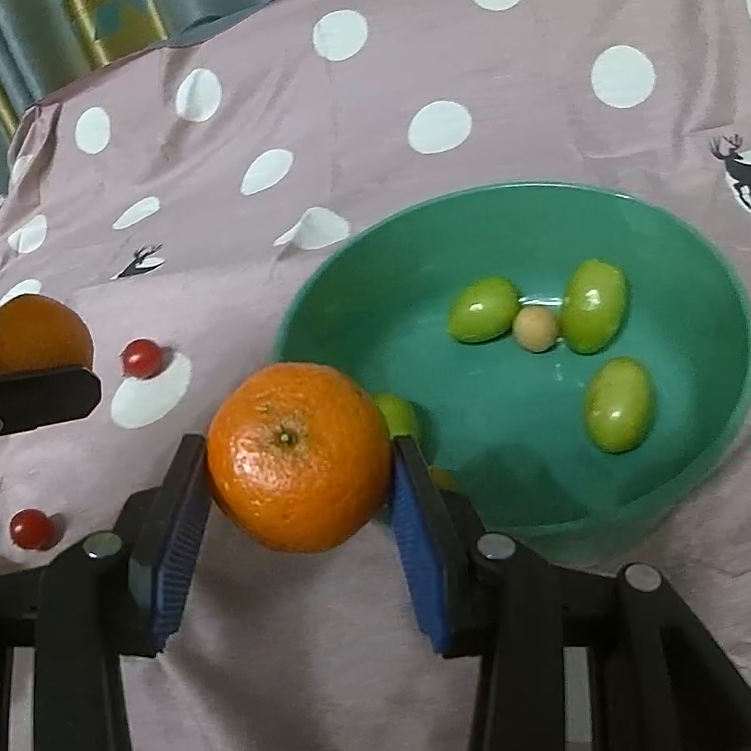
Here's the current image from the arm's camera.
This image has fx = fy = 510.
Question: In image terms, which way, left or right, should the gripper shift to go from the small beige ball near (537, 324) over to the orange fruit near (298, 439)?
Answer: left

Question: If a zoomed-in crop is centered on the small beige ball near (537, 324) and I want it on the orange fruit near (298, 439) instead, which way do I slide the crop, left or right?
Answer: left

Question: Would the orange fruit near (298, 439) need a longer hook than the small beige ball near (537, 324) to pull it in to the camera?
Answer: no

